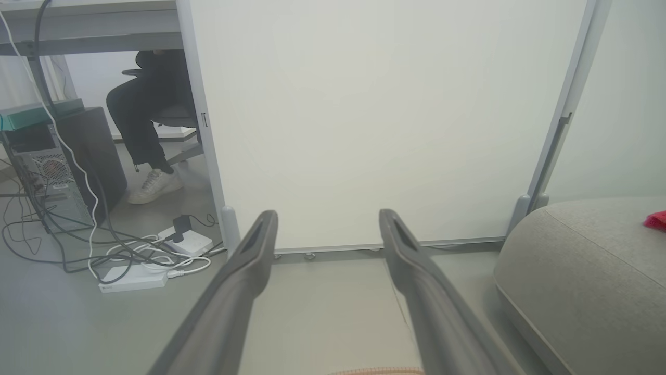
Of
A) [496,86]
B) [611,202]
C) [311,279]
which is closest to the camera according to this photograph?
[611,202]

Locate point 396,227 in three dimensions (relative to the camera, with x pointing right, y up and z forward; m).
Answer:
(0.023, -0.016, 0.087)

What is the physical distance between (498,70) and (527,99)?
0.129m

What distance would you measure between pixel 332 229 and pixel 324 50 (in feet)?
1.601

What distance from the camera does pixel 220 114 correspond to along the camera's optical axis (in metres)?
0.591

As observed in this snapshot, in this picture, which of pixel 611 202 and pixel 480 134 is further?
pixel 480 134

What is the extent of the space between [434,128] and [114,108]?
126.2cm

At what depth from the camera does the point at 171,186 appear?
137.3cm

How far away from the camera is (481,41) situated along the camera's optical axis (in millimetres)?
573

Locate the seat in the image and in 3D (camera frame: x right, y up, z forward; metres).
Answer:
(577,261), at (0.428, -0.139, 0.414)

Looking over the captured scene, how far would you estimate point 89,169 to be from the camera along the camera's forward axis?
100.0 centimetres

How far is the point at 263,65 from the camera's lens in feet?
1.817

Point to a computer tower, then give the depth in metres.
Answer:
(57, 172), 0.869 metres

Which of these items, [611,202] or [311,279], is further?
[311,279]

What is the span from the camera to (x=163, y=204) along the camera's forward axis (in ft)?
3.997

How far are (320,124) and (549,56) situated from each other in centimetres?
60.0

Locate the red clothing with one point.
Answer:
(655,220)

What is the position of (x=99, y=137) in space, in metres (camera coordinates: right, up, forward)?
(-1.040, 0.197, 1.104)

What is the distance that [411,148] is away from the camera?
679 mm

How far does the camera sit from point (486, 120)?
66.5 centimetres
